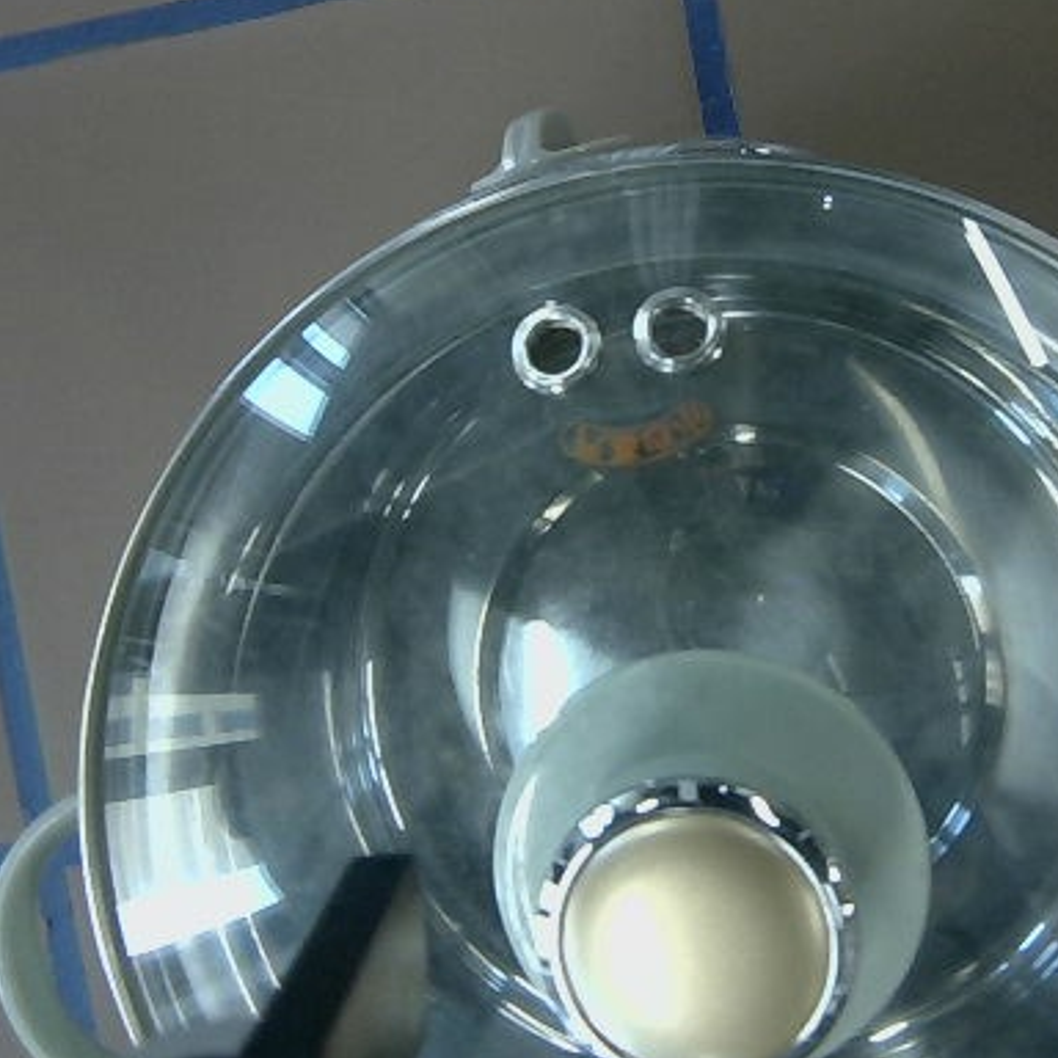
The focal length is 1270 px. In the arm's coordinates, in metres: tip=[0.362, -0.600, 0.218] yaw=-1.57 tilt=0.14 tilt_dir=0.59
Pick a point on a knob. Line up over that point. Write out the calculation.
Knob: at (701, 929)
Going straight down, the gripper lands at: (803, 836)
Gap right in the picture ≈ -0.014 m
Gap up in the picture ≈ -0.012 m
Picture right, in the arm's axes = (cos(yaw), sin(yaw)) = (cos(-1.57), sin(-1.57)) = (0.001, -1.000)
Picture up, in the arm's axes = (-sin(yaw), cos(yaw)) = (1.000, 0.001)
Move = gap right * picture right + gap up * picture up = -0.014 * (0.001, -1.000) + (-0.012) * (1.000, 0.001) = (-0.012, 0.014) m
Target = tip + move = (0.362, -0.600) + (-0.012, 0.014) = (0.350, -0.586) m
Length of the move = sqrt((-0.012)^2 + 0.014^2) = 0.018 m
Already lined up (within 0.02 m)? 0.018 < 0.02, so yes
